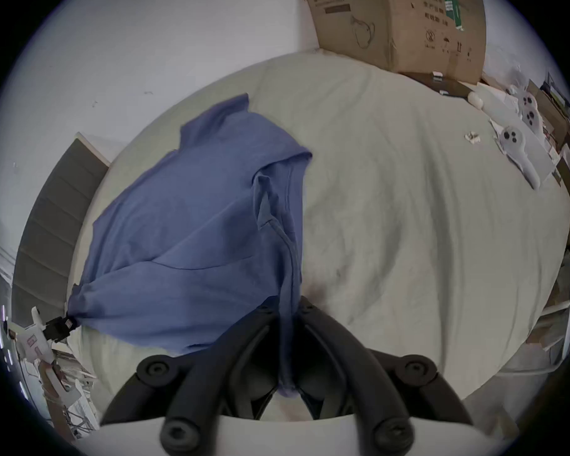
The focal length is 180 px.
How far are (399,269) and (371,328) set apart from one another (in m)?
0.054

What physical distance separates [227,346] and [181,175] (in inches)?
11.80

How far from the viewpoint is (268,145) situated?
9.09 inches

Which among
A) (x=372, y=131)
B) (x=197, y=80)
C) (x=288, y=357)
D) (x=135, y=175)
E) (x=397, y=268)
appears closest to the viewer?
(x=288, y=357)

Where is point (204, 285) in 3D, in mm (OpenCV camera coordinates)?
(-85, 60, 167)

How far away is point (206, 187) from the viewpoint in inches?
9.21

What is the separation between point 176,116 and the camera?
1.667 ft

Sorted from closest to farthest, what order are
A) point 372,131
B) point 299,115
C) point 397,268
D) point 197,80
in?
point 397,268 → point 372,131 → point 299,115 → point 197,80

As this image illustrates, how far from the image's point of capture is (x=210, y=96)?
48.9cm

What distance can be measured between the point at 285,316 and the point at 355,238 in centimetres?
9.6

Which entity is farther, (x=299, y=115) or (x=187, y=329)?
(x=299, y=115)

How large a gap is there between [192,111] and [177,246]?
516mm

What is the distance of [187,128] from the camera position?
0.308 metres

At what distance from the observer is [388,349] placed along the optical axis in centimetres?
10.1

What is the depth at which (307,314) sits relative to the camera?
0.265 feet

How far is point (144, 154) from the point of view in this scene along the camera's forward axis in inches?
16.97

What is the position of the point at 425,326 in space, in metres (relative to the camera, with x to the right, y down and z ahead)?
(0.113, 0.080, 0.098)

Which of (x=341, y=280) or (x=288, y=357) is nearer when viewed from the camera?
(x=288, y=357)

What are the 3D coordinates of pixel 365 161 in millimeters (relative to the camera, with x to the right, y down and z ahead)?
(93, -76, 182)

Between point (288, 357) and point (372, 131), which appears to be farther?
point (372, 131)

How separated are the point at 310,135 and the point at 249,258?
0.183 m

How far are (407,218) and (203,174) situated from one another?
0.910 ft

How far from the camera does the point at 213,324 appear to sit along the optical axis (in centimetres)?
14.5
